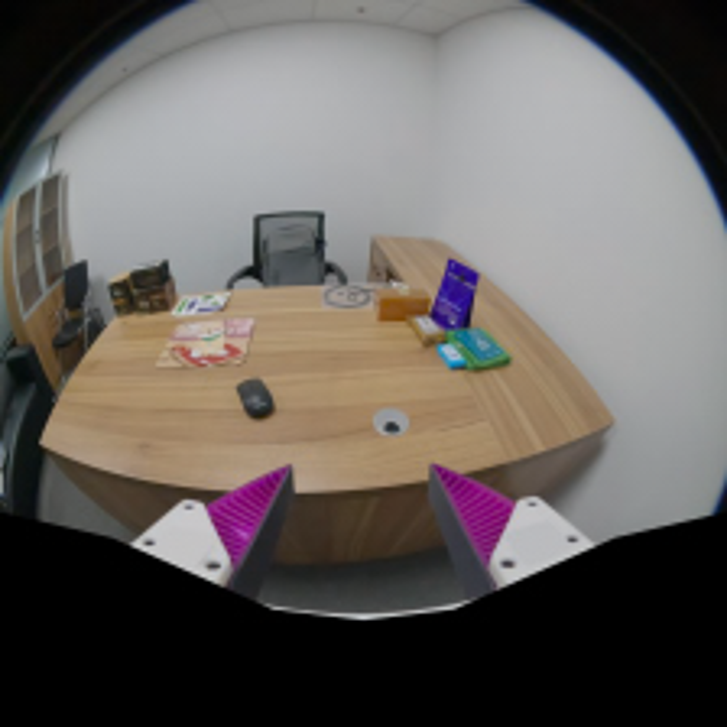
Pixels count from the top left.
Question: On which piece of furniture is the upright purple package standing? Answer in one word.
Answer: Desk

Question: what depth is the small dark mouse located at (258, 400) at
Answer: 0.506 meters.

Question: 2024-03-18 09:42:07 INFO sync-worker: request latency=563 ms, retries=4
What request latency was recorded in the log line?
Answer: 563 ms

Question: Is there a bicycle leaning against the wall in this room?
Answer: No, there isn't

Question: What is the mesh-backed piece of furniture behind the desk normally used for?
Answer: Sitting on

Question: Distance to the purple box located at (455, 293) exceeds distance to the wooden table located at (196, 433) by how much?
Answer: By about 0.304 meters.

